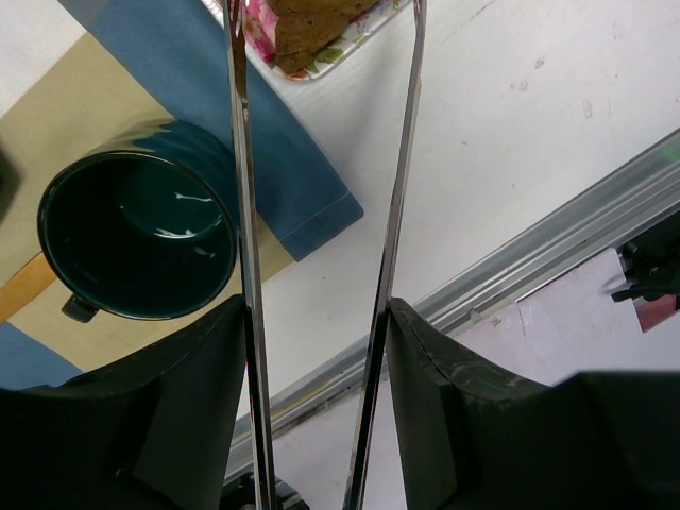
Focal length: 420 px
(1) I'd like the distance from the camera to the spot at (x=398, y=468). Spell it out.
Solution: forty-four centimetres
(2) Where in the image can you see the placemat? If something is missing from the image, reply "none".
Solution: (x=304, y=185)
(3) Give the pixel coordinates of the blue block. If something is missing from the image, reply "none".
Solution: none
